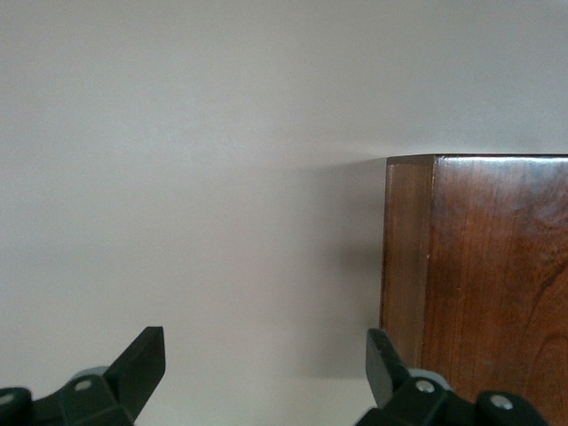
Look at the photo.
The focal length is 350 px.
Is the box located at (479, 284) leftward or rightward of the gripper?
It's right for the box located at (479, 284).
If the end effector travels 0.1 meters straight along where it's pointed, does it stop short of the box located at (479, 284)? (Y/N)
Y.
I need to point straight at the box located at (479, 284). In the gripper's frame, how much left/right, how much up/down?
It's 0.230 meters to the right and 0.034 meters down.
